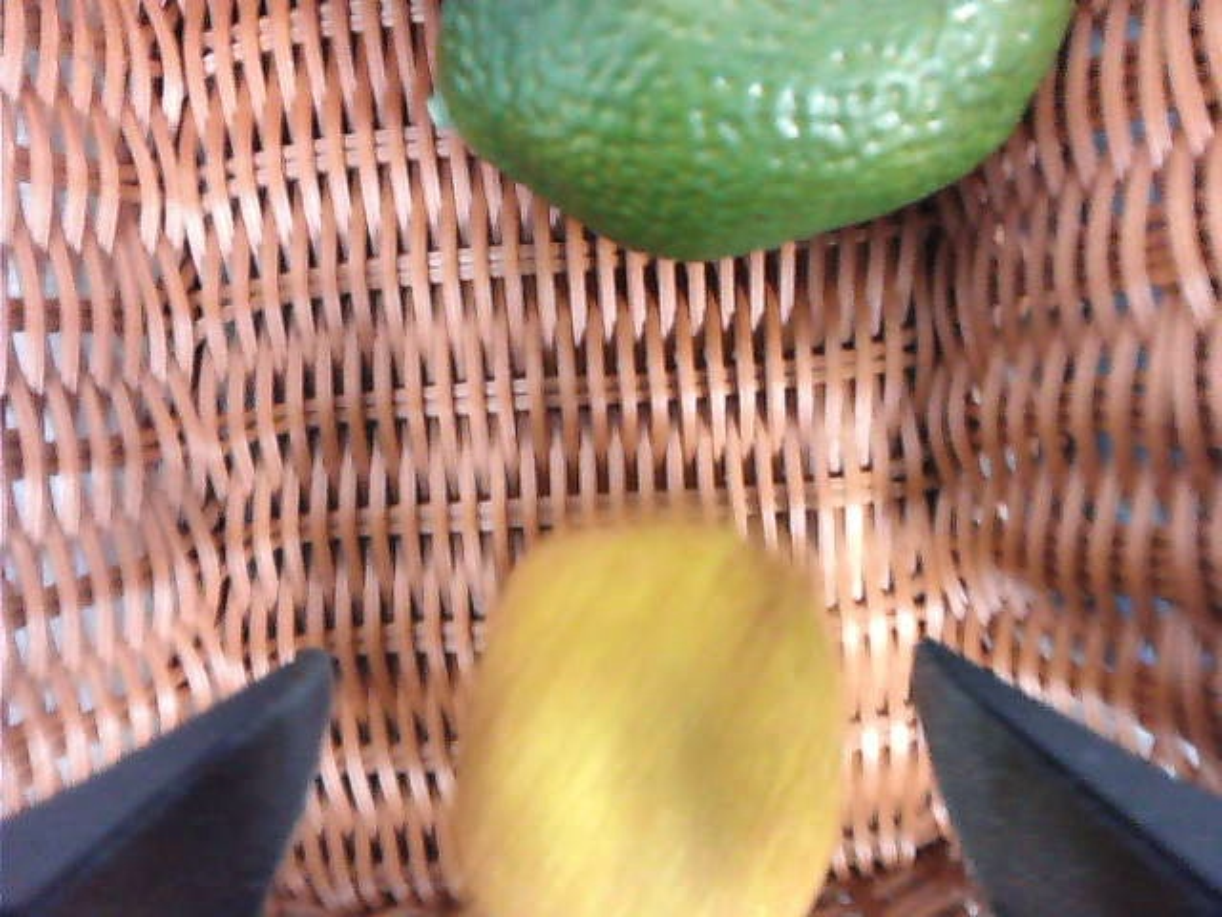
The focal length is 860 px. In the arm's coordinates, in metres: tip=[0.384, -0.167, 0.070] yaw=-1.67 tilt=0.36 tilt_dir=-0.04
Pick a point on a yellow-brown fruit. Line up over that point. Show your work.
Yellow-brown fruit: pixel (650, 734)
Where the gripper would land: (632, 668)
Error right in the picture: about 0.002 m
Error up in the picture: about -0.007 m
Picture right, in the arm's axes = (cos(yaw), sin(yaw)) = (cos(-1.67), sin(-1.67)) = (-0.099, -0.995)
Picture up, in the arm's axes = (-sin(yaw), cos(yaw)) = (0.995, -0.099)
Move = error right * picture right + error up * picture up = 0.002 * (-0.099, -0.995) + (-0.007) * (0.995, -0.099) = (-0.007, -0.001) m
New position = tip + move = (0.384, -0.167) + (-0.007, -0.001) = (0.377, -0.168) m
Distance to move = sqrt((-0.007)^2 + (-0.001)^2) = 0.007 m
Lined up before moving (within 0.02 m)? 0.007 < 0.02, so yes
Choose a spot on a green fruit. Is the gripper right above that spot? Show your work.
Green fruit: pixel (745, 115)
Where the gripper would land: (632, 668)
Error right in the picture: about 0.014 m
Error up in the picture: about 0.072 m
Picture right, in the arm's axes = (cos(yaw), sin(yaw)) = (cos(-1.67), sin(-1.67)) = (-0.099, -0.995)
Picture up, in the arm's axes = (-sin(yaw), cos(yaw)) = (0.995, -0.099)
Move = error right * picture right + error up * picture up = 0.014 * (-0.099, -0.995) + 0.072 * (0.995, -0.099) = (0.070, -0.021) m
New position = tip + move = (0.384, -0.167) + (0.070, -0.021) = (0.454, -0.188) m
Distance to move = sqrt(0.070^2 + (-0.021)^2) = 0.073 m
Lined up (within 0.02 m)? 0.073 >= 0.02, so no
